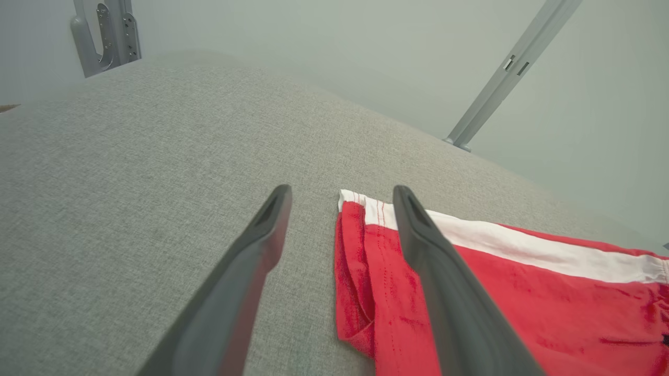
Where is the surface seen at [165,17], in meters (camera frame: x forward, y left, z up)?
(0.621, 0.431, 0.409)

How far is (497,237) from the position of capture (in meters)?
0.25

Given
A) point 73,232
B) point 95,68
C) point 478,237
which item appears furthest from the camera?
point 95,68

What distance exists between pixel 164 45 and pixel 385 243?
79.5cm

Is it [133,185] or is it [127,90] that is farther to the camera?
[127,90]

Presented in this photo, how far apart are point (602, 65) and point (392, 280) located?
0.76 metres

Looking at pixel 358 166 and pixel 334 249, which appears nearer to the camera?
pixel 334 249

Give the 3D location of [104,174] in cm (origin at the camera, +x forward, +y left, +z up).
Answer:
(17.7, 16.7, 0.3)

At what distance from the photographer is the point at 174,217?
172 mm

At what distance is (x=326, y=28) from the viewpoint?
0.60m

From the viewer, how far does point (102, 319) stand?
0.404 ft

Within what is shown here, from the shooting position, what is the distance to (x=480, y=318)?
5.9cm

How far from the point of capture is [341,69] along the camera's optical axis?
2.166 feet

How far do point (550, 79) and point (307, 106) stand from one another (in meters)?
0.63

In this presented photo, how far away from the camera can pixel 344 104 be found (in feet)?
1.28

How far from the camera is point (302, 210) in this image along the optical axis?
209mm

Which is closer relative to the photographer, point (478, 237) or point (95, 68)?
point (478, 237)

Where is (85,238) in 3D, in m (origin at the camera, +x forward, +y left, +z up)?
(0.145, 0.150, -0.036)

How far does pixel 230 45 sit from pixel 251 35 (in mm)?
67

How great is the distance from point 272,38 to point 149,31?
33.6 centimetres

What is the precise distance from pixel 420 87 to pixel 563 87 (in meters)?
0.34

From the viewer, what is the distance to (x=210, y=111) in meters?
0.26

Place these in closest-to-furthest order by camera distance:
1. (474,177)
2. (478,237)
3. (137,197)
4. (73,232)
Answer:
1. (73,232)
2. (137,197)
3. (478,237)
4. (474,177)
